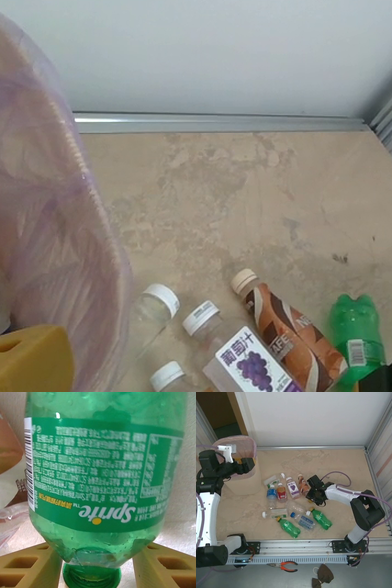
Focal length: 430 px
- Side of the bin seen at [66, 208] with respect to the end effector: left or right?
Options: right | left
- left
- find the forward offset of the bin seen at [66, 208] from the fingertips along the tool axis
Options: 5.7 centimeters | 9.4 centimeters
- 9.4 centimeters
